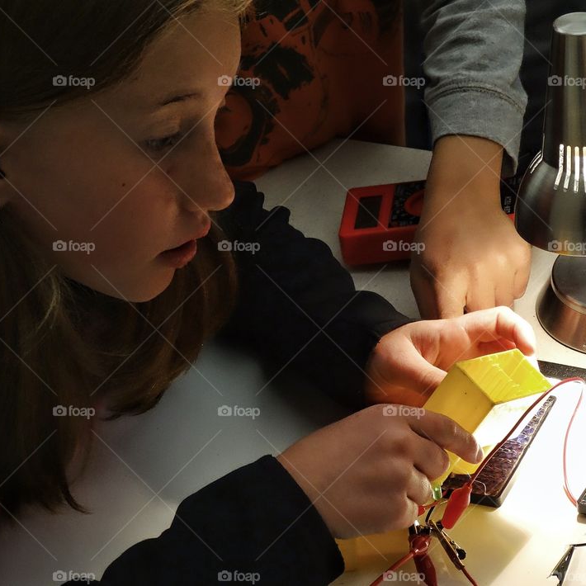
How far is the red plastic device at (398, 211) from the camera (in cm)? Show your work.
Edges: (338, 230), (513, 211)
Physical span: about 25.8 cm
Apparent span = sqrt((513 - 338)^2 + (230 - 211)^2) = 176 px
Focal length: about 830 px
Depth = focal length * physical span / apparent span = 830 * 25.8 / 176 = 121.7 cm
